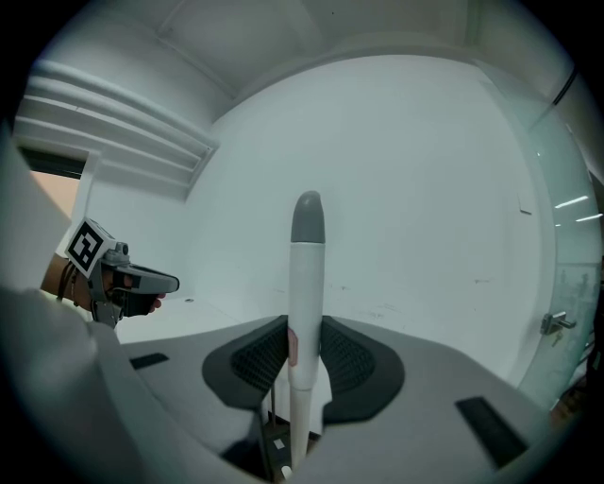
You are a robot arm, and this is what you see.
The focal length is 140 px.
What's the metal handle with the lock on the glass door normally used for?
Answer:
It's used to open, close and lock the door.
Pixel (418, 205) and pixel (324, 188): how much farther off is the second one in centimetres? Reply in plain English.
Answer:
By about 15.8 cm.
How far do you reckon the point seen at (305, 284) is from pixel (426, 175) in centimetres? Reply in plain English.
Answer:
Just about 60.4 cm.
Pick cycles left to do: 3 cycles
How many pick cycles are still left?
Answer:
3 cycles
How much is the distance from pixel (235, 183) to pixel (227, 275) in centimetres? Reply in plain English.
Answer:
About 57.7 cm.
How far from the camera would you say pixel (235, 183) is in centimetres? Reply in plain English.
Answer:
Its depth is about 82.7 cm.
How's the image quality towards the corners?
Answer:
Dark, with heavy fisheye vignetting
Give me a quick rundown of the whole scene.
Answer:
A gripper with black textured fingers holds a white pole with a grey rounded tip upright in front of a plain white wall. On the left, someone's hand is on another handheld device with a black-and-white marker cube. A glass door is on the right.
